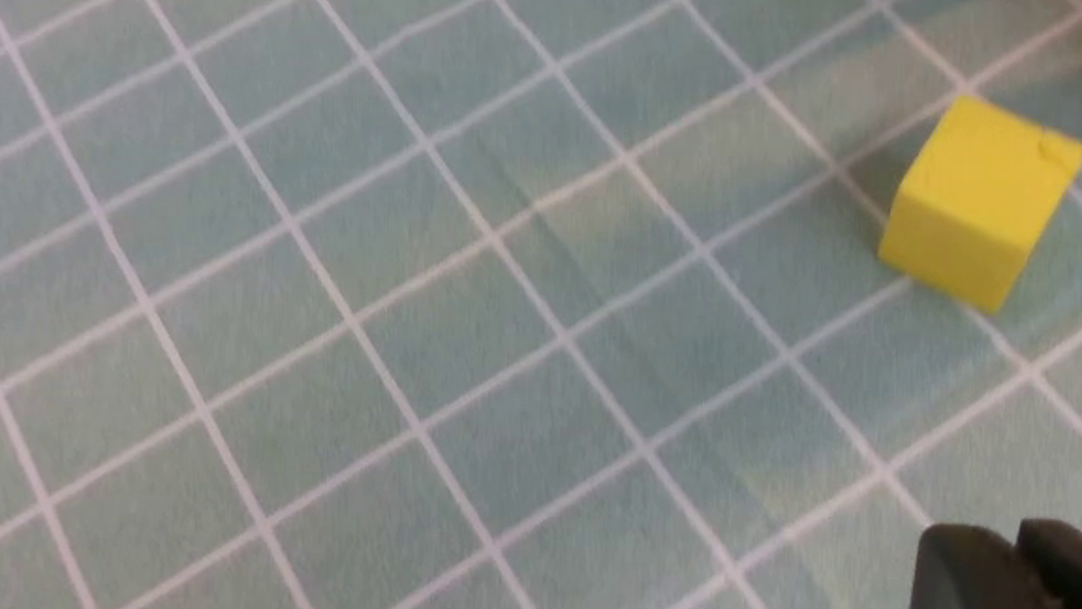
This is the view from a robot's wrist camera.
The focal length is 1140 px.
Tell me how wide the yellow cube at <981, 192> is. 3.5 centimetres
